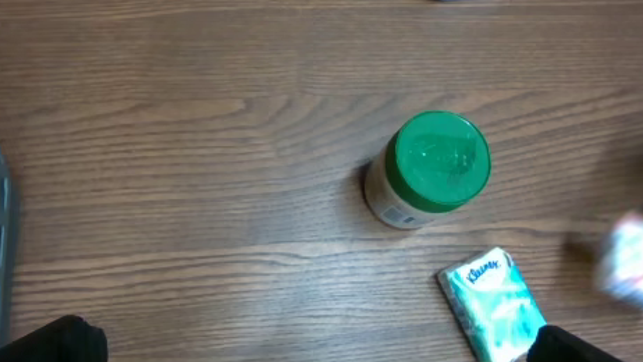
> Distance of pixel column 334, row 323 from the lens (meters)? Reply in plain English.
Pixel column 334, row 323 lies at roughly 0.335 meters from the camera.
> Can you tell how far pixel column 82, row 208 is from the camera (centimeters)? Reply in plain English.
The distance from the camera to pixel column 82, row 208 is 33.2 centimeters.
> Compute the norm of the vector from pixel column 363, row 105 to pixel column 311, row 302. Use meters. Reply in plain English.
Going straight from pixel column 363, row 105 to pixel column 311, row 302 covers 0.171 meters.
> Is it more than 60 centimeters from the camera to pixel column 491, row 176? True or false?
false
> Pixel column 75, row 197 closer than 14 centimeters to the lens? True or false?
false
